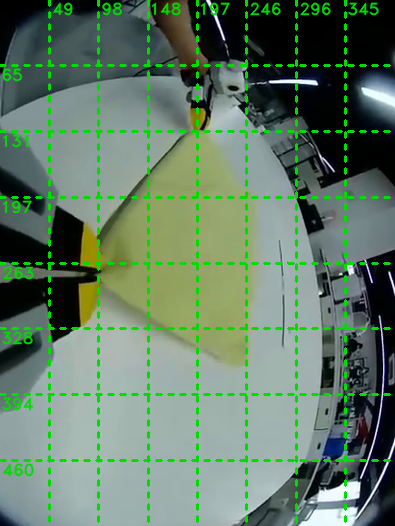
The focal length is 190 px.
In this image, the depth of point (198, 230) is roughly twenty-two centimetres.
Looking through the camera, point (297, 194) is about two hundred eighty centimetres away.
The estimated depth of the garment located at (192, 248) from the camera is twenty centimetres.
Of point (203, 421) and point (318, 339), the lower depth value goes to point (203, 421).
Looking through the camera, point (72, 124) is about fourteen centimetres away.
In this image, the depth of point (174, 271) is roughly seventeen centimetres.
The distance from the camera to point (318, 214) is two hundred twenty-nine centimetres.
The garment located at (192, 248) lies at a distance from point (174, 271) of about four centimetres.
